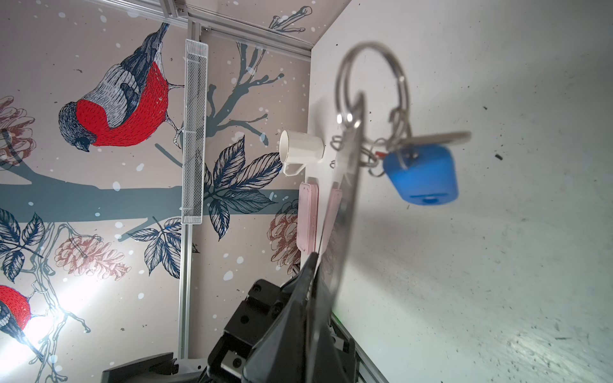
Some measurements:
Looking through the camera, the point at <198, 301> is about 0.71 m away.
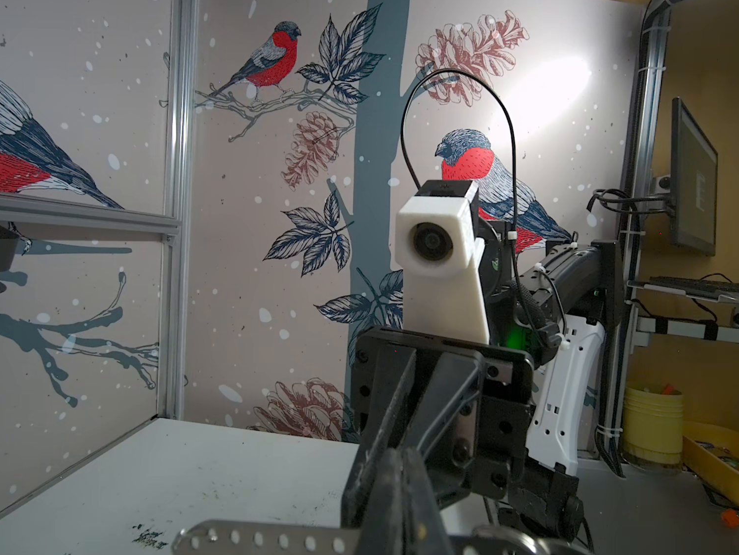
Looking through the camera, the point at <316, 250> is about 0.77 m away.
